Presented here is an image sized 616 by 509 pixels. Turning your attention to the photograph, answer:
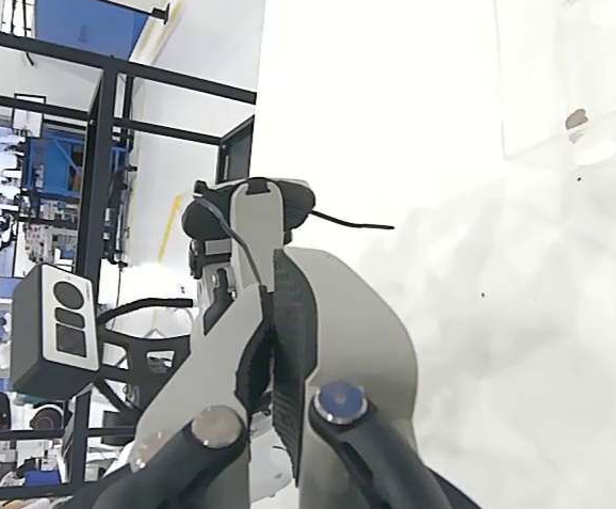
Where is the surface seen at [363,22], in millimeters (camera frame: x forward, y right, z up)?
(437, 44, 191)

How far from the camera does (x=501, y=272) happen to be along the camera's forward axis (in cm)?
28.5

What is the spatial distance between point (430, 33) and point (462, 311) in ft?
0.633

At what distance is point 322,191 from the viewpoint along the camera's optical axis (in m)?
0.468

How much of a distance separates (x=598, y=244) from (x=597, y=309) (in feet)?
0.097

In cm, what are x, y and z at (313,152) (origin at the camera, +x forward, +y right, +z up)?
(49.2, 0.1, 9.0)

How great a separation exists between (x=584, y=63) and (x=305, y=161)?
291 mm

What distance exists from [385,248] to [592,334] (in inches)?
6.48

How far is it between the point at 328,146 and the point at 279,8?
0.242 m

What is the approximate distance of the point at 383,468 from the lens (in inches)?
2.97

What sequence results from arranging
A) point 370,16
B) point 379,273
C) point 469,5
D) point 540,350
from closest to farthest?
point 540,350
point 469,5
point 379,273
point 370,16

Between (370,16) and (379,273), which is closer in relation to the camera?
(379,273)

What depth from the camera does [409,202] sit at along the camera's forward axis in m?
0.360

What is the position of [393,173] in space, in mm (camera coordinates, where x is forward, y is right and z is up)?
(379, 59, 54)

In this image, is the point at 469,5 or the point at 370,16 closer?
the point at 469,5

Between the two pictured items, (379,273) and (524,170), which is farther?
(379,273)

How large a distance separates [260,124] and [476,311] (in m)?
0.400

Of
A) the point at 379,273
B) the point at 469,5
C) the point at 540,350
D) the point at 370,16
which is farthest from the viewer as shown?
the point at 370,16

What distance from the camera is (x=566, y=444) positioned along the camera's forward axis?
0.242 metres

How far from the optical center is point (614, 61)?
0.237 metres

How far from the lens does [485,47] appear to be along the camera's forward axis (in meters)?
0.311

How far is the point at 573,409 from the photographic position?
9.48 inches

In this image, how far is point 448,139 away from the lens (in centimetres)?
33.2
